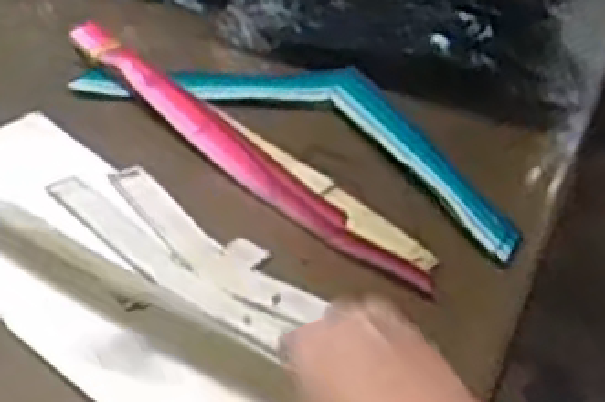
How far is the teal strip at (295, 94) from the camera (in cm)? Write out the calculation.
Opposite edges: (90, 68), (522, 241)
Physical size: about 33.6 cm
Size in pixels = sqrt((522 - 90)^2 + (241 - 68)^2) = 465 px
Focal length: about 1070 px
Depth = focal length * physical size / size in pixels = 1070 * 33.6 / 465 = 77.3 cm
